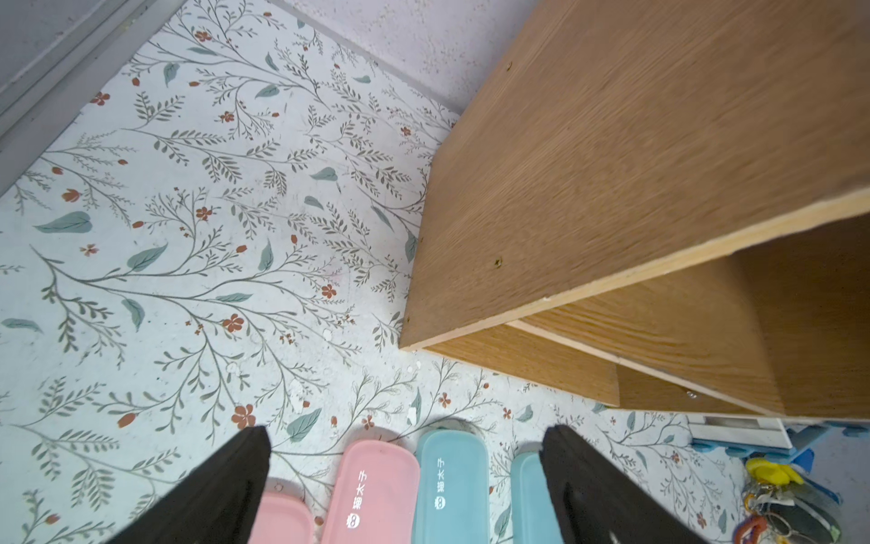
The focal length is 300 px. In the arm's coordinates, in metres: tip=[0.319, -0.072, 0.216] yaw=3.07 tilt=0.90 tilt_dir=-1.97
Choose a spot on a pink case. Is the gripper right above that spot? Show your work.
Pink case: pixel (373, 503)
Where the gripper would land: (325, 410)
Gap right in the picture ≈ 0.044 m
Gap up in the picture ≈ -0.067 m
Picture right, in the arm's axes = (cos(yaw), sin(yaw)) = (cos(3.07), sin(3.07)) = (-0.997, 0.072)
Picture up, in the arm's axes = (-sin(yaw), cos(yaw)) = (-0.072, -0.997)
Move = gap right × picture right + gap up × picture up = 0.044 × (-0.997, 0.072) + (-0.067) × (-0.072, -0.997) = (-0.039, 0.070) m
Target = tip + move = (0.319, -0.072) + (-0.039, 0.070) = (0.280, -0.002) m
Distance to move = √((-0.039)² + 0.070²) = 0.080 m
Lined up (within 0.02 m)? 0.080 ≥ 0.02, so no
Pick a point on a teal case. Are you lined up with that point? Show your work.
Teal case: pixel (451, 518)
Where the gripper would land: (325, 410)
Gap right in the picture ≈ 0.117 m
Gap up in the picture ≈ -0.085 m
Picture right, in the arm's axes = (cos(yaw), sin(yaw)) = (cos(3.07), sin(3.07)) = (-0.997, 0.072)
Picture up, in the arm's axes = (-sin(yaw), cos(yaw)) = (-0.072, -0.997)
Move = gap right × picture right + gap up × picture up = 0.117 × (-0.997, 0.072) + (-0.085) × (-0.072, -0.997) = (-0.111, 0.093) m
Target = tip + move = (0.319, -0.072) + (-0.111, 0.093) = (0.208, 0.021) m
Distance to move = √((-0.111)² + 0.093²) = 0.145 m
Lined up (within 0.02 m)? 0.145 ≥ 0.02, so no
